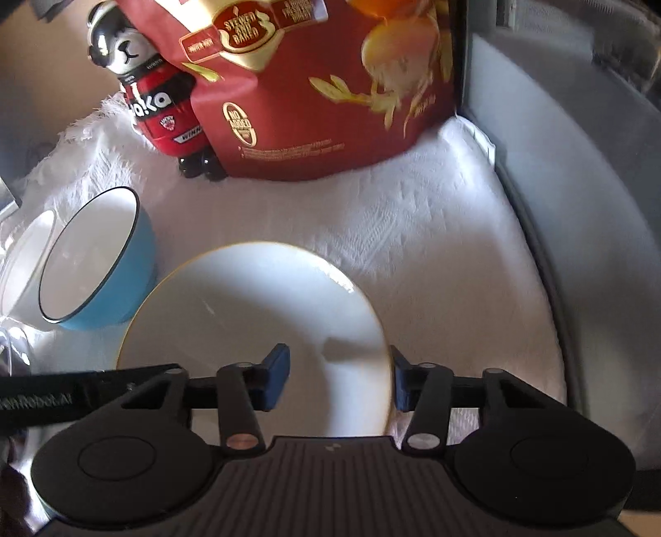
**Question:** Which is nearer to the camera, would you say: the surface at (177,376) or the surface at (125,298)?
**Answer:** surface at (177,376)

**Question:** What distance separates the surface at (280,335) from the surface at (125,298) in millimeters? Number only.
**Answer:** 145

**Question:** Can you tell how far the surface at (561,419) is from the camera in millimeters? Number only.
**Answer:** 52

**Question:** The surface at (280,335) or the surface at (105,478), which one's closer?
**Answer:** surface at (105,478)

